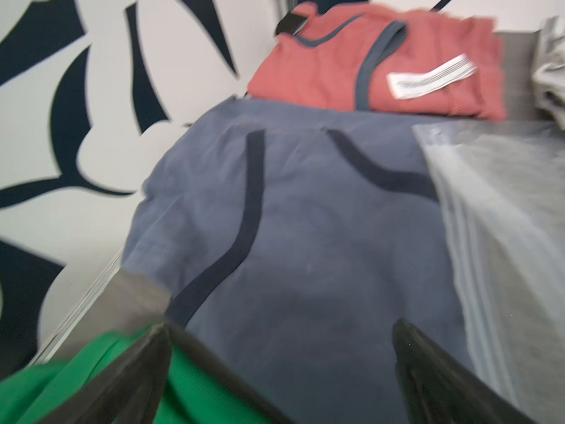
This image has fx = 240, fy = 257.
(1) Please tell me the depth of pixel [169, 155] as seen from the camera.
Solution: Somewhere near 9 inches.
(2) Camera-wise, pixel [186, 390] or pixel [375, 147], which is closer?
Solution: pixel [186, 390]
(3) Could you estimate how far pixel [189, 393] is from the camera?
Solution: Close to 5 inches.
(4) What depth would a depth sensor at the camera report for pixel [231, 265]?
Solution: Estimated at 7 inches.
(5) Report the depth value at pixel [141, 300].
Solution: Approximately 8 inches.
